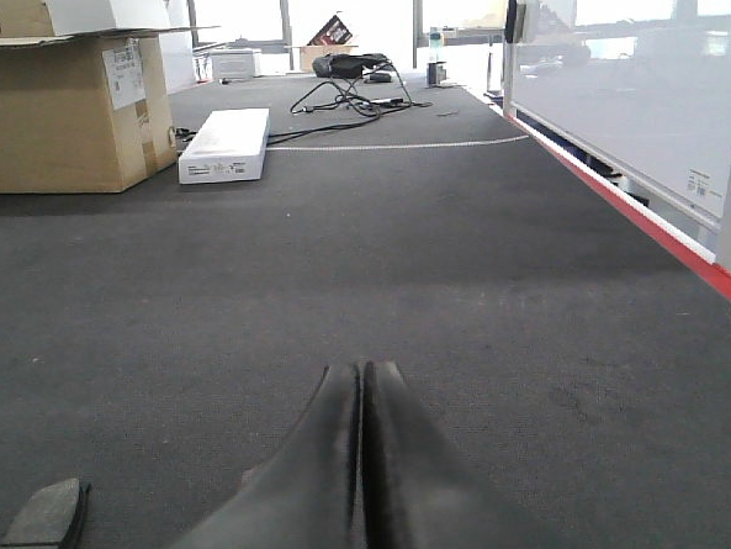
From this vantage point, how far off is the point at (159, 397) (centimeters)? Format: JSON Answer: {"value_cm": 46.3}
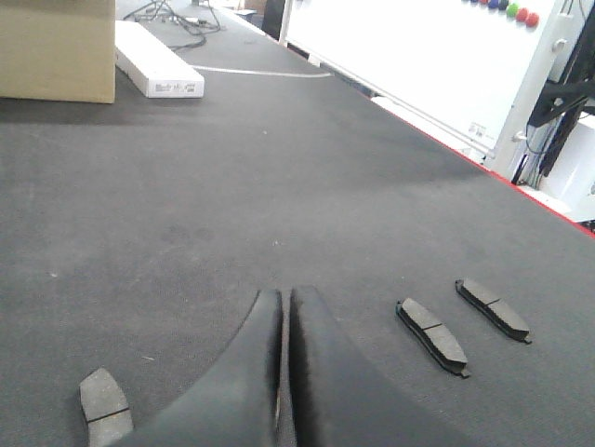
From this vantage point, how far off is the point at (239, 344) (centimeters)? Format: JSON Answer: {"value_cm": 9.4}
